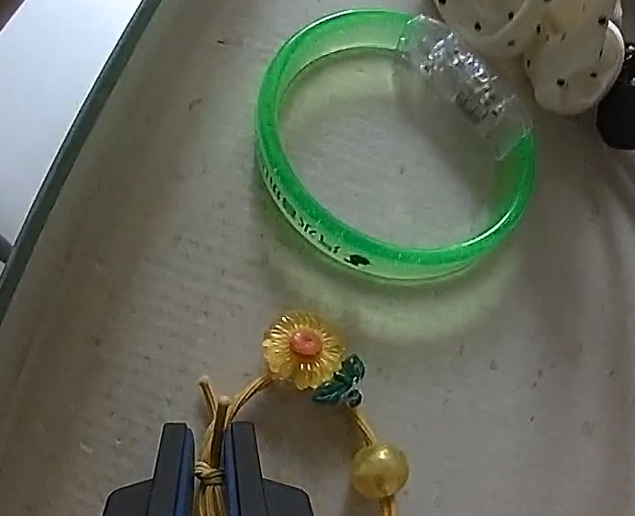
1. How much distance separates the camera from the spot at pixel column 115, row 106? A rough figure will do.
14 cm
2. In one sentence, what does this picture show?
A gripper holds a yellowish cord with a flower and a bead on it, near a green see-through band and a dotted cream item on a pale surface.
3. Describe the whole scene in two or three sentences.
A translucent green ring-shaped band with a clear section lies on a pale, slightly marked surface with a dark edge at the left. Below it, dark gripper fingers hold a yellowish cord decorated with a yellow flower, a green leaf and a round yellow bead. Part of a cream item with dark dots, next to something black, shows in the upper right corner.
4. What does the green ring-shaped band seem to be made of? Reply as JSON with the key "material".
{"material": "translucent plastic"}
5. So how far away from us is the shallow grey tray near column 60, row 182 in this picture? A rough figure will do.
13 cm
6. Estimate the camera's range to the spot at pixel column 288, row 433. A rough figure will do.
13 cm
